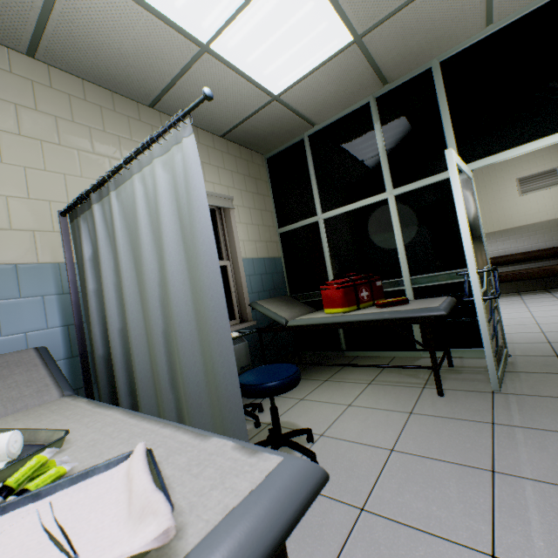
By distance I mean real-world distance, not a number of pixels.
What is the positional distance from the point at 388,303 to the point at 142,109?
328cm

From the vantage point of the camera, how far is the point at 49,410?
1.29 m

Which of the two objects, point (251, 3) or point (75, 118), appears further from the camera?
point (75, 118)

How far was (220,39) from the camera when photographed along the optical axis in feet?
7.85

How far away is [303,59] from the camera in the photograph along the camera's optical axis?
276 cm

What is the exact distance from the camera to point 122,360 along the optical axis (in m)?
1.63

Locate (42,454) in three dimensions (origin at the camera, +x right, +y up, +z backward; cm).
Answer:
(-60, -44, -70)

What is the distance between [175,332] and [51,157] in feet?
6.90

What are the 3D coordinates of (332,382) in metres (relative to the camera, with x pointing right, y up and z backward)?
(0.58, -1.12, -3.04)

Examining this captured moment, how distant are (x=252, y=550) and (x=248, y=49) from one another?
328 centimetres

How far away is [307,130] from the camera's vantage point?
13.3ft

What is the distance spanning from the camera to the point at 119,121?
278cm

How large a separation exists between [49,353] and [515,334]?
16.0 ft

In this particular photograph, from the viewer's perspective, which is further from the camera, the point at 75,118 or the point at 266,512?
the point at 75,118

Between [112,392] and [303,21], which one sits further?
[303,21]

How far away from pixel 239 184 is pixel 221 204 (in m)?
0.60

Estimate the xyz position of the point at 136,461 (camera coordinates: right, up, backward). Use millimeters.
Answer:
(-310, -397, -606)

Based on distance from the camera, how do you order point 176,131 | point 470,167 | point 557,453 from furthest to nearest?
point 470,167
point 557,453
point 176,131

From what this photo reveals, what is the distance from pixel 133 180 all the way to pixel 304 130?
3.27m

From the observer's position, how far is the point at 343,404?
2.45m

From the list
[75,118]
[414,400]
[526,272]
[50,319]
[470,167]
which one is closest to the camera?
[50,319]

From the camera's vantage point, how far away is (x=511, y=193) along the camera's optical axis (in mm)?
6828

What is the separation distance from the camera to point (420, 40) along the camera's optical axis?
278 cm
